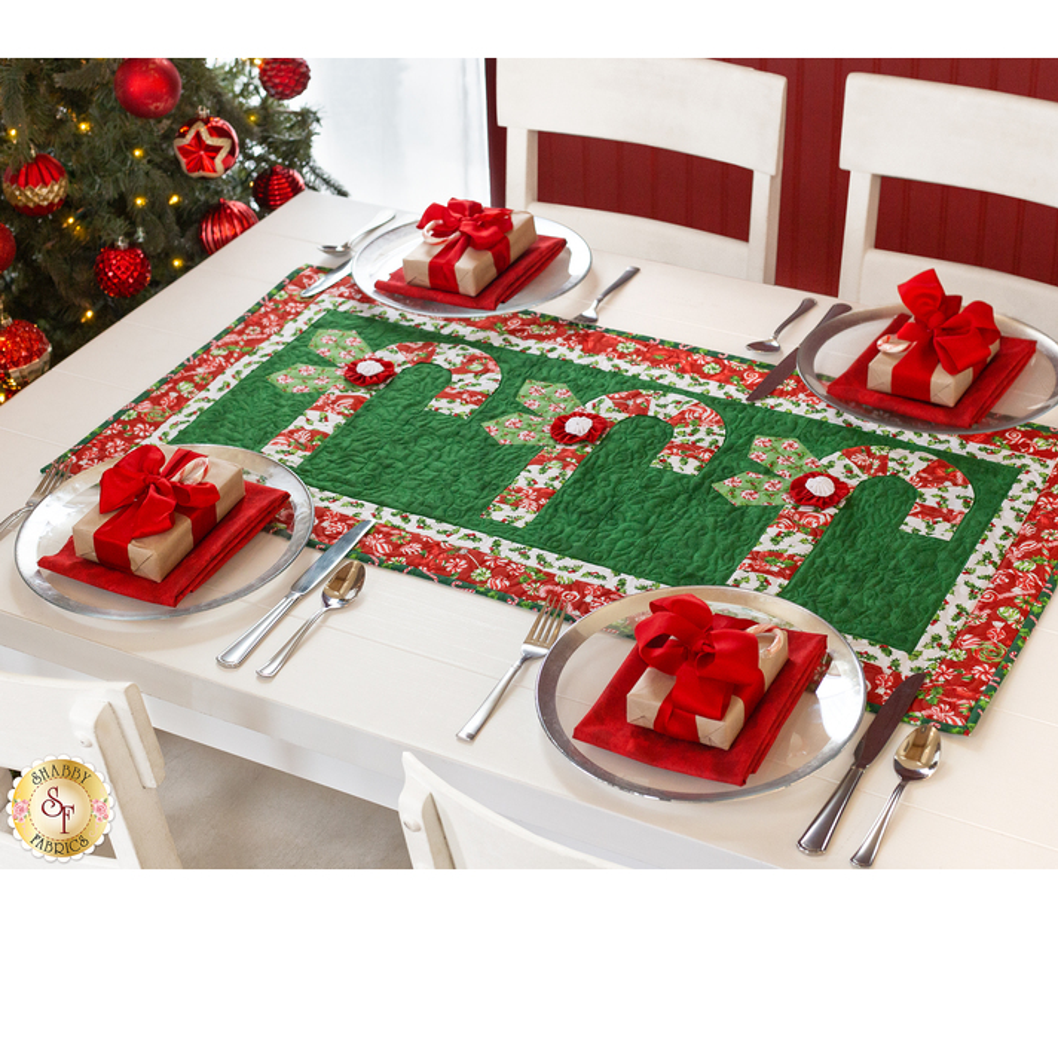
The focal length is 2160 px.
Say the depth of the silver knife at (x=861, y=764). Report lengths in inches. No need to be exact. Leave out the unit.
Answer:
82
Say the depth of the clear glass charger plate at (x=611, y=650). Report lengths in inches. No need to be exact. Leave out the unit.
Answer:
87
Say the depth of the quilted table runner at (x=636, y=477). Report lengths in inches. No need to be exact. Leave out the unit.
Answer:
98
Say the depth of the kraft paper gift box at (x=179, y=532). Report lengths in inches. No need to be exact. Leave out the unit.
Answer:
91
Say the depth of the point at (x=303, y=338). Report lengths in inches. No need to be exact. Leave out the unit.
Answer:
109
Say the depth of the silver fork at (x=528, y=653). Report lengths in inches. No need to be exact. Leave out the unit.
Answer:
88
